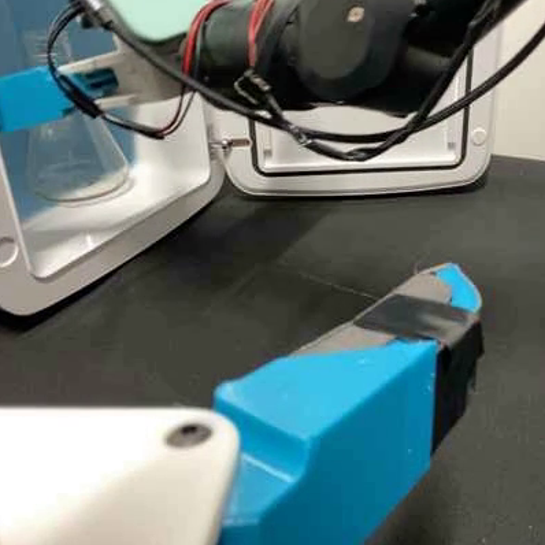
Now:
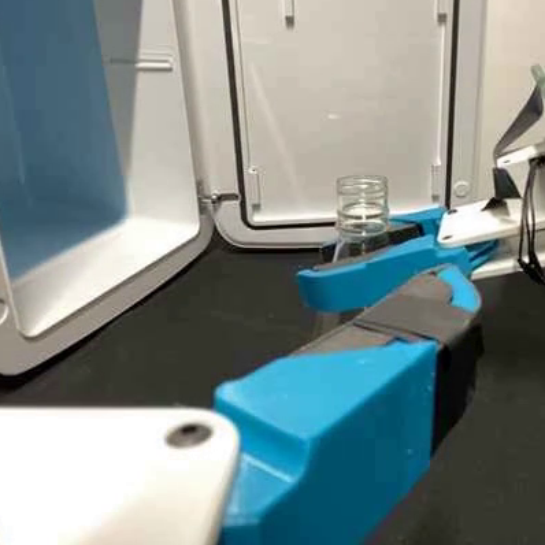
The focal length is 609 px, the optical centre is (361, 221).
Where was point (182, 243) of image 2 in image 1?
[193, 188]
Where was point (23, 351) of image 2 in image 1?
[35, 291]
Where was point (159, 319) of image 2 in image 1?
[171, 264]
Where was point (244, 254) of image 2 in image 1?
[255, 201]
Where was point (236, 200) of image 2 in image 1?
[247, 146]
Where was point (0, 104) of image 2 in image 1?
[6, 43]
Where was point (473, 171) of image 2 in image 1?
[491, 119]
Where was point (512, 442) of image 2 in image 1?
[527, 390]
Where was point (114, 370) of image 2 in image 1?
[126, 312]
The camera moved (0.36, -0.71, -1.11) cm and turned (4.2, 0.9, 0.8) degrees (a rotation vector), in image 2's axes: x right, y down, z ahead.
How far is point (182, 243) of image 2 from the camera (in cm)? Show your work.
Match in image 1: (193, 188)
Lens distortion: small
With the camera's turn undone = (193, 188) rotated by (-4.2, -0.9, -0.8) degrees = (183, 235)
Disparity in y = 235 - 243 = -8 px, too small to triangulate
Estimated depth ≈ 58.3 cm
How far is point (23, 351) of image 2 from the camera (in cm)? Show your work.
Match in image 1: (35, 291)
Lens distortion: too large to triangulate
Estimated depth ≈ 41.8 cm
